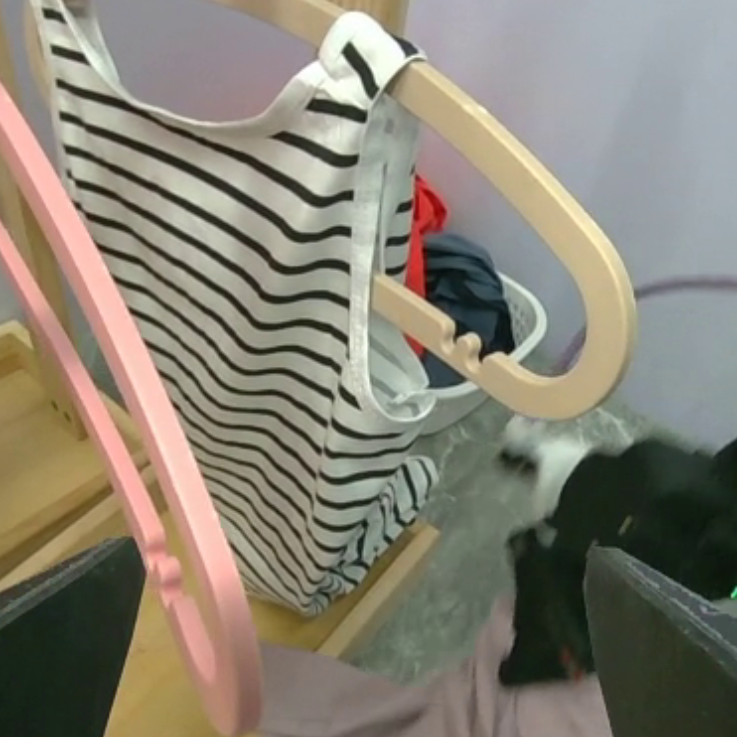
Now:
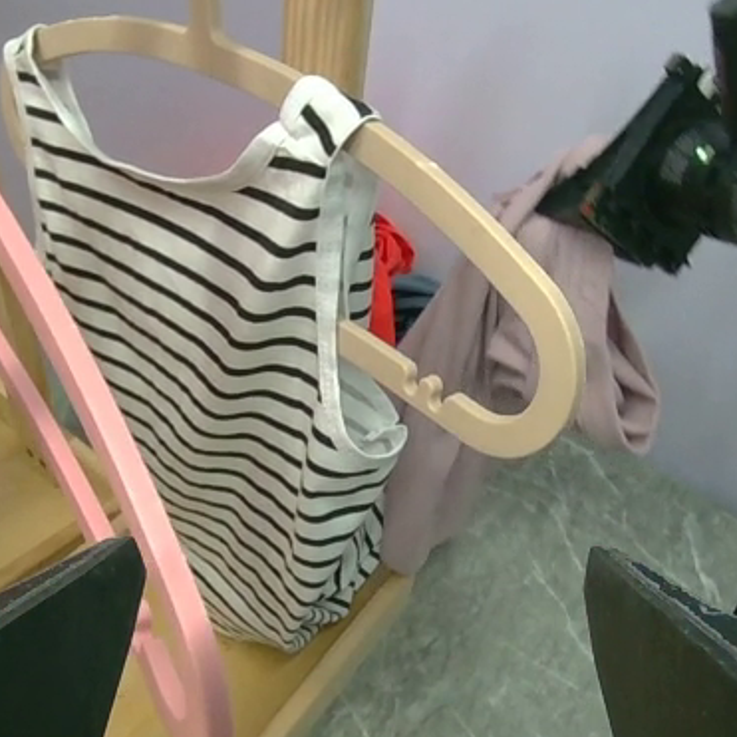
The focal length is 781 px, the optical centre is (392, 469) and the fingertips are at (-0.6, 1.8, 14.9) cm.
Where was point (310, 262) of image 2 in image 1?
[347, 211]
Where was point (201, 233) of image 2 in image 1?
[232, 181]
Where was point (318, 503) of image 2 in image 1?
[341, 464]
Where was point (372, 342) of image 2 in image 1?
[409, 298]
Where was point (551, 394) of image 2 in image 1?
[598, 356]
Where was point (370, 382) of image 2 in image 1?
[402, 341]
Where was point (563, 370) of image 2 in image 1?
[612, 331]
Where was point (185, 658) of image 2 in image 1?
[211, 616]
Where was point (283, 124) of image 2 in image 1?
[322, 64]
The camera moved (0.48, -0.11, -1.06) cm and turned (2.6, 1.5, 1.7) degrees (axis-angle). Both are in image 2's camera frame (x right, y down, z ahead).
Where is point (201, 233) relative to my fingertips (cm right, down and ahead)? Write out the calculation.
Match in image 1: (232, 181)
Lens distortion: small
Corrected for the turn = (232, 181) rotated by (-2.6, -1.5, -1.7) degrees = (205, 224)
Shift in y = 224 - 233 = -9 px, too small to triangulate
Depth by eye ≈ 36.9 cm
Right of the camera ≈ -9.1 cm
Down from the camera ≈ -11.3 cm
From the fingertips = (right, down, depth) - fingertips = (-9.1, -11.3, 36.9) - (-0.6, 1.8, 14.9) = (-8.5, -13.1, 22.0) cm
Would closing now pinch that exact spot? no
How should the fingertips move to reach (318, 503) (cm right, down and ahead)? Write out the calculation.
Match in image 1: (341, 464)
Lens distortion: small
Corrected for the turn = (341, 464) rotated by (-2.6, -1.5, -1.7) degrees = (321, 501)
Shift in x = 321 - 318 = 3 px, too small to triangulate
Depth by eye ≈ 40.2 cm
Right of the camera = (x - centre x) * depth / focal length = (318 - 392) * 40.2 / 781 = -3.8 cm
Down from the camera = (y - centre y) * depth / focal length = (503 - 469) * 40.2 / 781 = 1.8 cm
From the fingertips = (right, down, depth) - fingertips = (-3.8, 1.8, 40.2) - (-0.6, 1.8, 14.9) = (-3.2, 0.0, 25.3) cm
Would closing now pinch that exact spot? no
